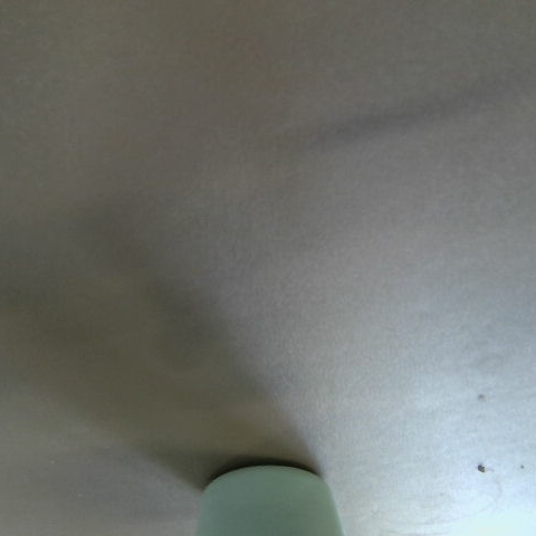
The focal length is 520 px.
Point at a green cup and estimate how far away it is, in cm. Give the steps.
Position in the image: (262, 499)
Edges: (202, 500), (332, 500)
Apparent span = 332 - 202 = 130 px
Physical span ~ 5.2 cm
Depth = focal length * physical span / apparent span = 520 * 5.2 / 130 = 20.8 cm
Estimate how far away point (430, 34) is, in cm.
9.4
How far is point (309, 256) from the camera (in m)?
0.13
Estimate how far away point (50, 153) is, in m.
0.11
